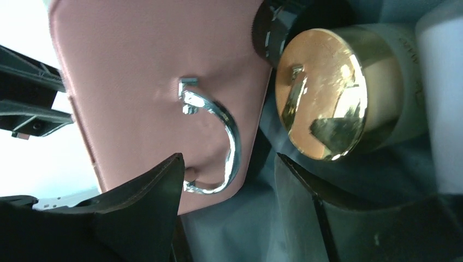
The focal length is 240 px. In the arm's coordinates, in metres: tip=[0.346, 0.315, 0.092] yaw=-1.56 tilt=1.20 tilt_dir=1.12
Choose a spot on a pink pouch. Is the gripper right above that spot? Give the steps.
Pink pouch: pixel (134, 45)
Where the gripper would land: (286, 142)
Gap right in the picture ~ -0.010 m
Gap up in the picture ~ 0.070 m
Picture right, in the arm's axes = (cos(yaw), sin(yaw)) = (cos(-1.56), sin(-1.56)) = (0.011, -1.000)
Picture up, in the arm's axes = (-sin(yaw), cos(yaw)) = (1.000, 0.011)
Move = gap right * picture right + gap up * picture up = -0.010 * (0.011, -1.000) + 0.070 * (1.000, 0.011) = (0.070, 0.011) m
New position = tip + move = (0.346, 0.315) + (0.070, 0.011) = (0.416, 0.326) m
Length of the move = sqrt(0.070**2 + 0.011**2) = 0.071 m
Lined up (within 0.02 m)? 0.071 >= 0.02, so no
